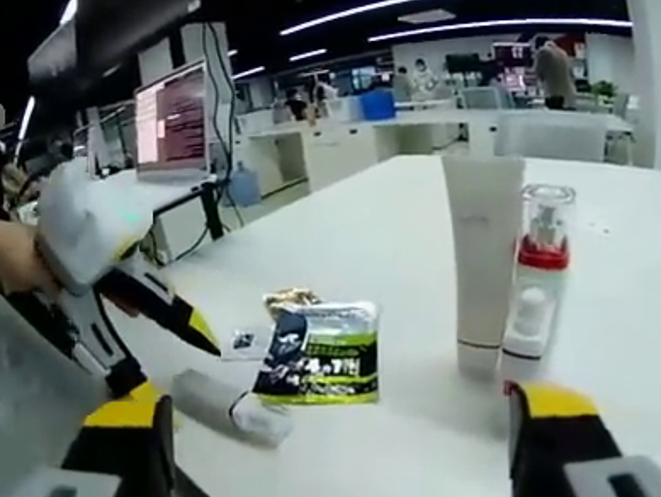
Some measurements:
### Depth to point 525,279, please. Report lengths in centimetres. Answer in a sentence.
From the lens, point 525,279 is about 21.7 cm away.

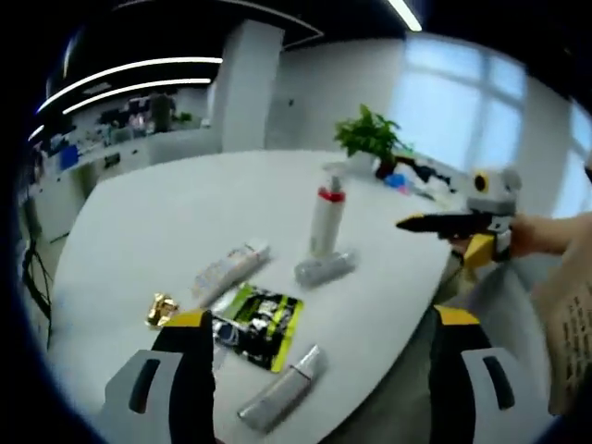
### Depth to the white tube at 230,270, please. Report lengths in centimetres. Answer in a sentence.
From the lens, the white tube at 230,270 is about 26.8 cm away.

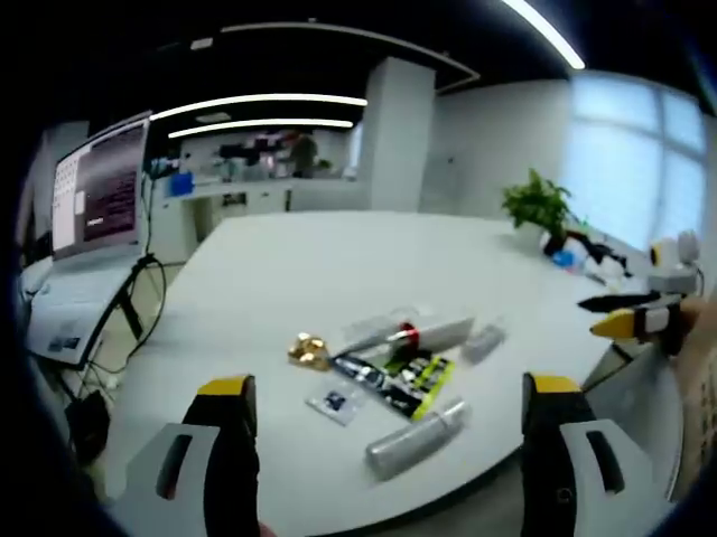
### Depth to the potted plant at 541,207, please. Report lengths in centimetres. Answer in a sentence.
From the lens, the potted plant at 541,207 is about 82.7 cm away.

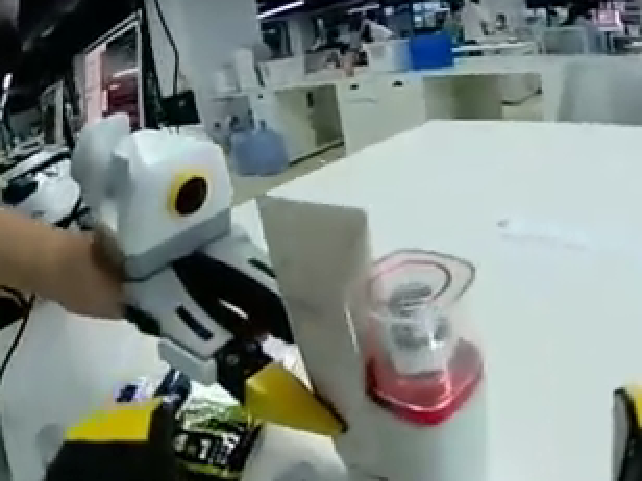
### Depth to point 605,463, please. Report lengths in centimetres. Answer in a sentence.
From the lens, point 605,463 is about 19.7 cm away.

